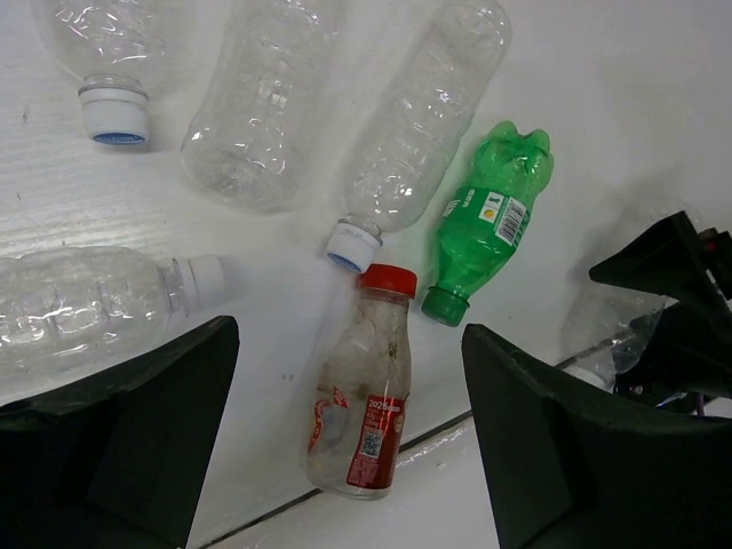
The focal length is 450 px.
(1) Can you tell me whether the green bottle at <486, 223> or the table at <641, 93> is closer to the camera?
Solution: It looks like the green bottle is nearer.
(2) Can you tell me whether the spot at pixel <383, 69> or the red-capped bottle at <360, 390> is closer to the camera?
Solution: It looks like the red-capped bottle at <360, 390> is nearer.
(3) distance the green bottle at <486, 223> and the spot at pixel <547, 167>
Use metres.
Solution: That's roughly 0.08 metres.
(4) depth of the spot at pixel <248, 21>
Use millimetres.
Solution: That's 289 millimetres.
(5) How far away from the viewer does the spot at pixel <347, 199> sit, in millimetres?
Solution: 317 millimetres.
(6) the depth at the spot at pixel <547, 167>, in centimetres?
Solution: Somewhere near 34 centimetres.
